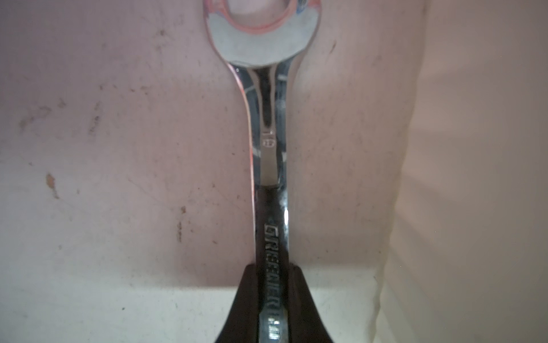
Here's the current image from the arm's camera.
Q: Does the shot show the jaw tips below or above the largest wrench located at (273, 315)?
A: Above.
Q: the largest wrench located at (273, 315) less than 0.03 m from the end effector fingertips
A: Yes.
